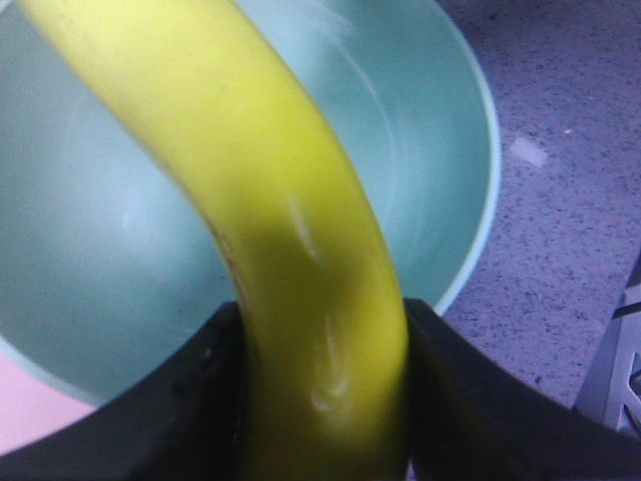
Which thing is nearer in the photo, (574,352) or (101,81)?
(101,81)

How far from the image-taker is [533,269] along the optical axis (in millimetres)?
275

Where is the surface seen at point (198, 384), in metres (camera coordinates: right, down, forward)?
(-0.019, 0.025, 0.076)

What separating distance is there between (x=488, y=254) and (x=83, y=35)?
23.7 centimetres

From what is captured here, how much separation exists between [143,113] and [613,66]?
1.118 ft

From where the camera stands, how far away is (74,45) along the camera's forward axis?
0.087m

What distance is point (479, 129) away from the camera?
0.629 feet

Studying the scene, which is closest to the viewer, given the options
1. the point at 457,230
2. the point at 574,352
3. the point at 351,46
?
the point at 457,230

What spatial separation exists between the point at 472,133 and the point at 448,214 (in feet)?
0.109

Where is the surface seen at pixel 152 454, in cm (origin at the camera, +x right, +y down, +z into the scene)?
(-1.9, 2.6, 5.5)

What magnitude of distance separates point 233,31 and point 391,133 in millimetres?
161

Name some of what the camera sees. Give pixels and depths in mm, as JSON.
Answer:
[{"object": "yellow banana", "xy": [291, 261], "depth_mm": 84}, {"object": "bowl", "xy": [101, 221], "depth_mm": 220}]

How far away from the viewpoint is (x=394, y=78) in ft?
0.752

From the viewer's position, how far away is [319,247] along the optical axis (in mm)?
84

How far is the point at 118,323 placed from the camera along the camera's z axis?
191 mm

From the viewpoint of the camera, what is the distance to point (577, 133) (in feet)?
1.010

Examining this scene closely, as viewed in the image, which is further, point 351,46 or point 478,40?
point 478,40

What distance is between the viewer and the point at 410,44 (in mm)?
215
